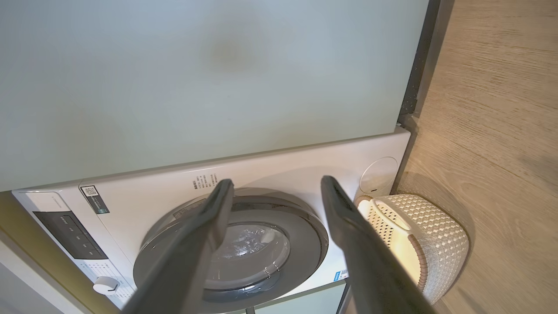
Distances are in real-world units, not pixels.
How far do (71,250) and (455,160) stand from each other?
820 mm

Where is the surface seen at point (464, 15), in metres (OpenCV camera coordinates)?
(0.358, -0.271, 0.382)

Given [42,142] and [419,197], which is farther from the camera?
[419,197]

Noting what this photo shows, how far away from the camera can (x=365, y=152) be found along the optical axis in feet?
1.604

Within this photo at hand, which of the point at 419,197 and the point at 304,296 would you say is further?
the point at 304,296

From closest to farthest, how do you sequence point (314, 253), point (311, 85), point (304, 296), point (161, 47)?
point (161, 47) → point (311, 85) → point (314, 253) → point (304, 296)

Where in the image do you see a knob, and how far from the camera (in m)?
(105, 285), 0.470 m

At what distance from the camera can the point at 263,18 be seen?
306mm

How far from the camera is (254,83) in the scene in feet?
1.137

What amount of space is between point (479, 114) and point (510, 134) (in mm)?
63

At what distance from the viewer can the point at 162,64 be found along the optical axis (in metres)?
0.300

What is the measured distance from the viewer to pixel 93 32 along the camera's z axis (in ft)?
0.852

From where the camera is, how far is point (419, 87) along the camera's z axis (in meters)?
0.487

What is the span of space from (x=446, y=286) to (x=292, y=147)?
427 millimetres

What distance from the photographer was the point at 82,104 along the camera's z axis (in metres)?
0.292

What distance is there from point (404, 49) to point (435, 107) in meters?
0.166

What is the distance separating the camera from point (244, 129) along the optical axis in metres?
0.380

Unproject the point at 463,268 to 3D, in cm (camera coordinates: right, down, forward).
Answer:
(40.4, 24.3, 44.0)
